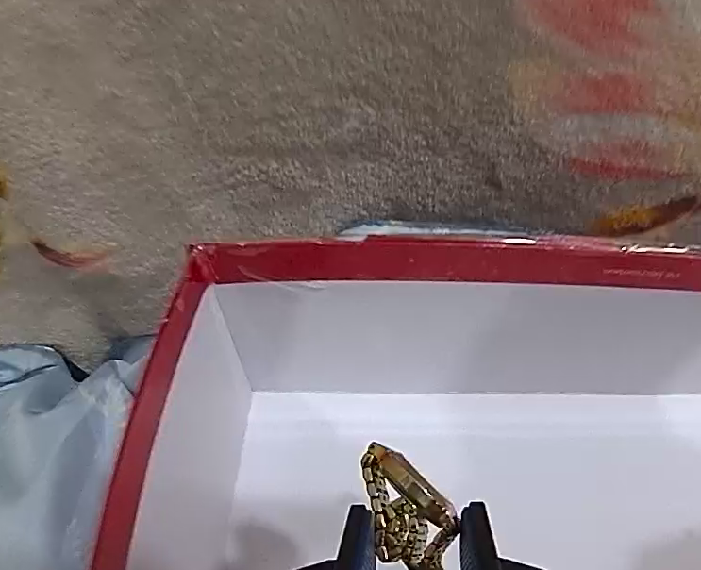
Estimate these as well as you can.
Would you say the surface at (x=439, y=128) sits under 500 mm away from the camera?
yes
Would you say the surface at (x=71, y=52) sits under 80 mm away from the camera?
no
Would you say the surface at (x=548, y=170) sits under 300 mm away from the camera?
yes
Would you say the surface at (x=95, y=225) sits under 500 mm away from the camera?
yes
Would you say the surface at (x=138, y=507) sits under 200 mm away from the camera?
yes
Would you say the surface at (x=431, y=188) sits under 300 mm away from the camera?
yes
